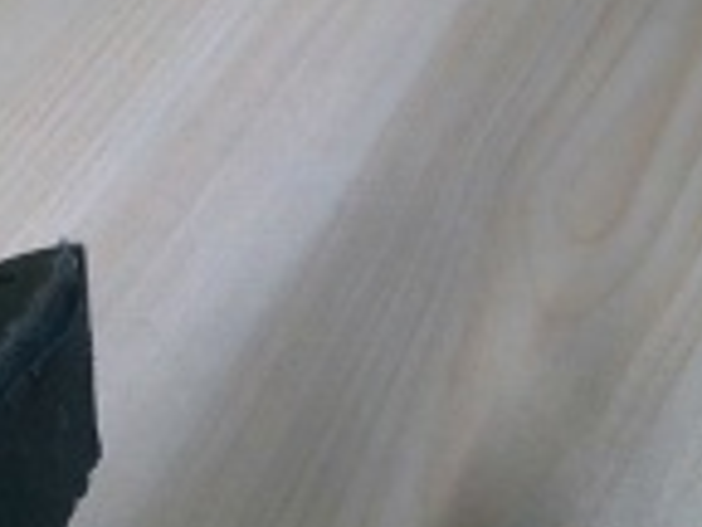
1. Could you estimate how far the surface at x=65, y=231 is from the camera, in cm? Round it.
Looks like 16 cm.
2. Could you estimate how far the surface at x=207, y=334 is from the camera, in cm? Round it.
Looks like 15 cm.
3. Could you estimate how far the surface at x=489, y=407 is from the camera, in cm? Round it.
Looks like 15 cm.
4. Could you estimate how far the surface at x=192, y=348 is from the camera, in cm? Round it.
Looks like 15 cm.
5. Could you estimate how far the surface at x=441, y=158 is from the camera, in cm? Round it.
Looks like 17 cm.
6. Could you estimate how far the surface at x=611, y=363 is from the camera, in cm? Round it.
Looks like 15 cm.
